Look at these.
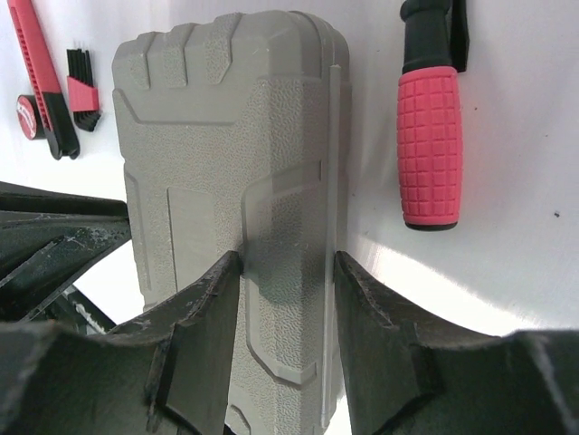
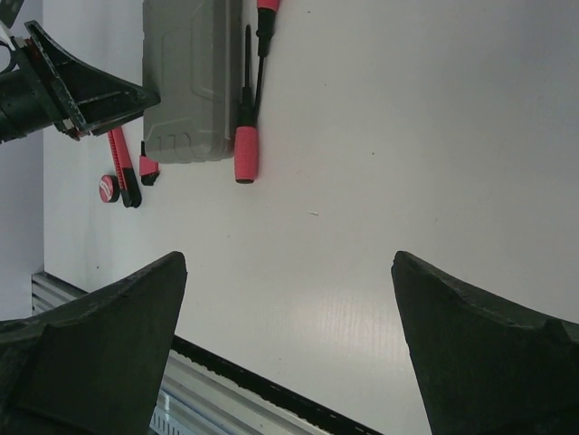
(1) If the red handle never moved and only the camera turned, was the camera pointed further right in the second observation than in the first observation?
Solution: yes
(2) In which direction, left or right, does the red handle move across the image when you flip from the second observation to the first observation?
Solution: right
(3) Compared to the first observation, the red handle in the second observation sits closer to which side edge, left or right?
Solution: left
